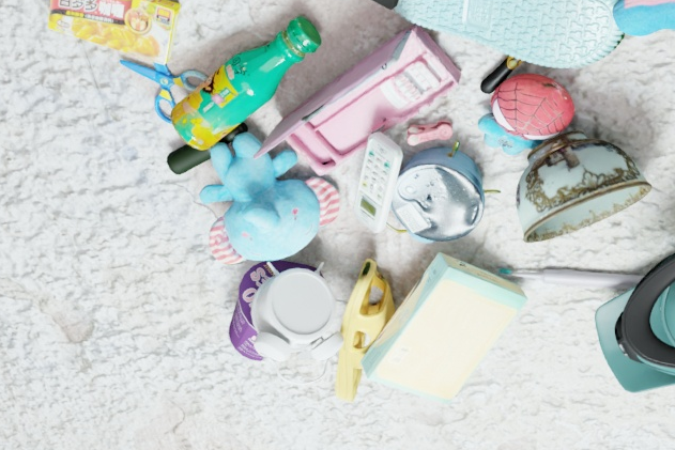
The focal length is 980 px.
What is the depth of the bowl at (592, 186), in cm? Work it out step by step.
Edge pixels: (523, 238), (650, 183)
True span ≈ 16.0 cm
Span in the image = √((650 − 523)² + (238 − 183)²) = 138 px
Distance from the camera = focal length × true span / span in the image = 980 × 16.0 / 138 = 113.6 cm
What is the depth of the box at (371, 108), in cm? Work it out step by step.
Edge pixels: (257, 156), (426, 31)
True span ≈ 24.6 cm
Span in the image = √((426 − 257)² + (156 − 31)²) = 210 px
Distance from the camera = focal length × true span / span in the image = 980 × 24.6 / 210 = 114.8 cm
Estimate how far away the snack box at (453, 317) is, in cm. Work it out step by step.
Edge pixels: (485, 270), (398, 389)
True span ≈ 19.5 cm
Span in the image = √((485 − 398)² + (389 − 270)²) = 147 px
Distance from the camera = focal length × true span / span in the image = 980 × 19.5 / 147 = 130.0 cm
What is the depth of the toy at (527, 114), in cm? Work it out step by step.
Edge pixels: (484, 138), (568, 92)
True span ≈ 11.2 cm
Span in the image = √((568 − 484)² + (138 − 92)²) = 96 px
Distance from the camera = focal length × true span / span in the image = 980 × 11.2 / 96 = 114.3 cm
